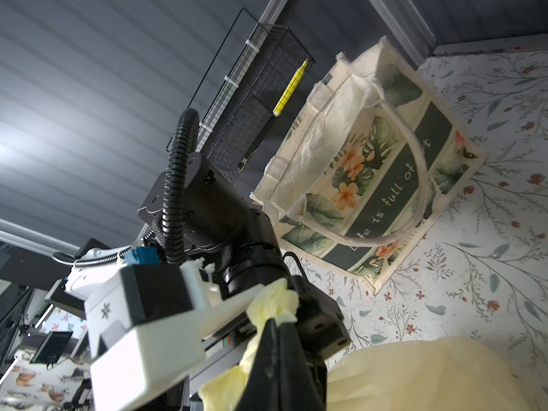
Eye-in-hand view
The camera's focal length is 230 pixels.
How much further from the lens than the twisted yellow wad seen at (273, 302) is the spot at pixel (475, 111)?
About 301 millimeters

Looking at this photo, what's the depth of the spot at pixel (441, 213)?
About 379 millimeters

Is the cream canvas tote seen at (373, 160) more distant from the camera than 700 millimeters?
No

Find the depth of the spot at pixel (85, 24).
About 487 millimeters

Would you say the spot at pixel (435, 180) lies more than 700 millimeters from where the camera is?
No

